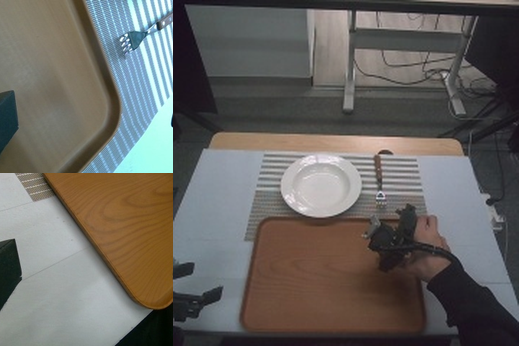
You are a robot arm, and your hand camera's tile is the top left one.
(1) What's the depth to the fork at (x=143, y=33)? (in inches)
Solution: Roughly 8.4 inches.
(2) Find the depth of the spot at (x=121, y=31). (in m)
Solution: That's 0.185 metres.
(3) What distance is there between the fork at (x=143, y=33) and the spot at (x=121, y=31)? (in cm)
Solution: Best guess: 4.6 centimetres.
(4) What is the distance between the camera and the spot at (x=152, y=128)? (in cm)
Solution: 23.6 centimetres, roughly.
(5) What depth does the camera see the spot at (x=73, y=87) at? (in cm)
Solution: The spot at (x=73, y=87) sits about 13.9 centimetres away.
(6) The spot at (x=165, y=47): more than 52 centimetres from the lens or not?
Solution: No.
